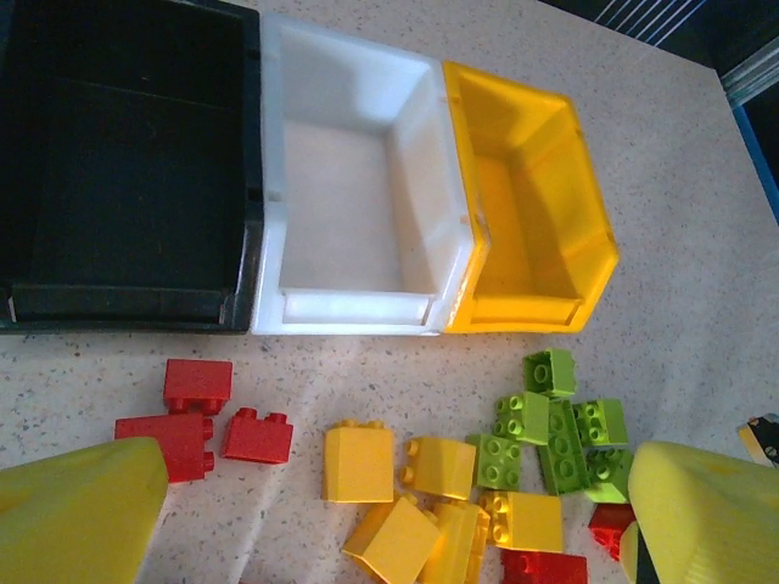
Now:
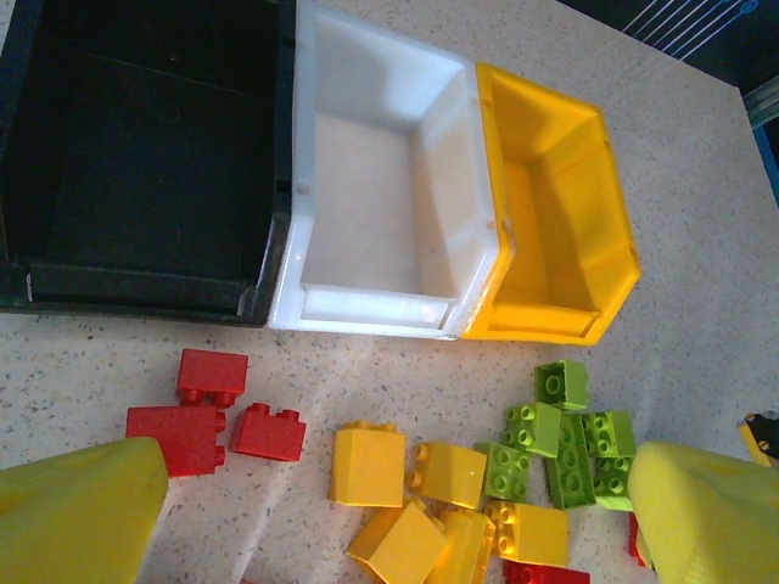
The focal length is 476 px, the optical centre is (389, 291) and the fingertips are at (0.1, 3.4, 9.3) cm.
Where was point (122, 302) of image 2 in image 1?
[105, 317]
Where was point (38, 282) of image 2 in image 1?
[21, 303]
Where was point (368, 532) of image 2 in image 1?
[362, 528]
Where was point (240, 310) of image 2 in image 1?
[221, 318]
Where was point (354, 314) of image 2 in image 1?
[336, 315]
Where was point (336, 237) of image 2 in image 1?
[316, 242]
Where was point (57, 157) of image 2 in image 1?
[36, 181]
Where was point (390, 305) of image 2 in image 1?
[370, 305]
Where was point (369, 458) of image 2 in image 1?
[357, 455]
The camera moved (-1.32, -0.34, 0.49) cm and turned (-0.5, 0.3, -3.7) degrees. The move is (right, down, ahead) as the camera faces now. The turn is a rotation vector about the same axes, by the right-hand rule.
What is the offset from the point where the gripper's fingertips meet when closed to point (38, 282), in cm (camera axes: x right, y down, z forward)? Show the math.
Same point in image 1: (21, 303)
Lens distortion: small
Corrected for the turn = (21, 303) rotated by (0.5, -0.3, 3.7) degrees = (17, 275)
Disparity in x = 17 - 38 = -21 px
Pixels from centre = 17 - 389 = -372 px
Depth = (focal length * move right - pixels from centre * move ahead) / disparity = (476 * (-1.32) - (-372) * 0.49) / (-21) = (-628.32 - (-182.28)) / (-21) = -446.04 / (-21) = 21.2 cm
Right of the camera: about -15.9 cm
Down from the camera: about -0.4 cm
Offset = (right, down, depth) - fingertips = (-15.9, -0.4, 21.2) - (0.1, 3.4, 9.3) = (-16.0, -3.8, 11.9) cm
Would the fingertips close on that exact spot? no
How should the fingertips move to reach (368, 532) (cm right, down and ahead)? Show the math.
Same point in image 1: (362, 528)
Lens distortion: small
Corrected for the turn = (362, 528) rotated by (0.5, -0.3, 3.7) degrees = (345, 521)
Disparity in x = 345 - 368 = -23 px
Pixels from centre = 345 - 389 = -44 px
Depth = (focal length * move right - pixels from centre * move ahead) / disparity = (476 * (-1.32) - (-44) * 0.49) / (-23) = (-628.32 - (-21.56)) / (-23) = -606.76 / (-23) = 26.4 cm
Right of the camera: about -1.2 cm
Down from the camera: about 13.6 cm
Offset = (right, down, depth) - fingertips = (-1.2, 13.6, 26.4) - (0.1, 3.4, 9.3) = (-1.3, 10.2, 17.1) cm
Would the fingertips close on that exact spot? no
